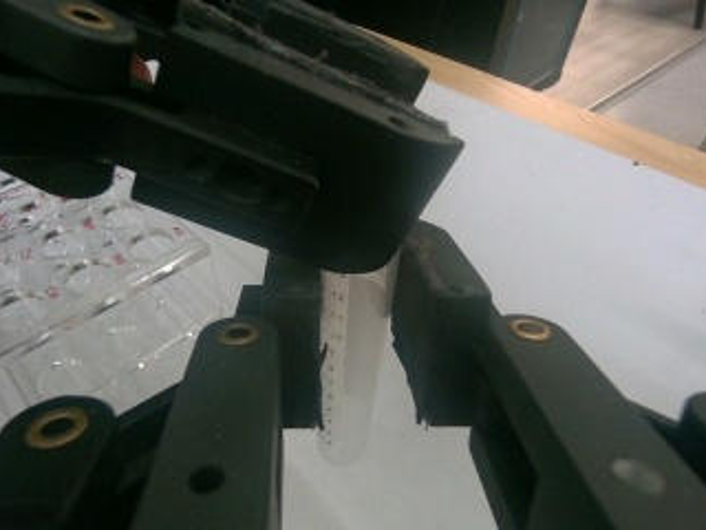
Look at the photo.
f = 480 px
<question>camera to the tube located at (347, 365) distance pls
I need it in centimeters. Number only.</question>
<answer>10</answer>
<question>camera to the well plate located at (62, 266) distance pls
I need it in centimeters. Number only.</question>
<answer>16</answer>
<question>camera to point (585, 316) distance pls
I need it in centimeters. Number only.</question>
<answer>26</answer>
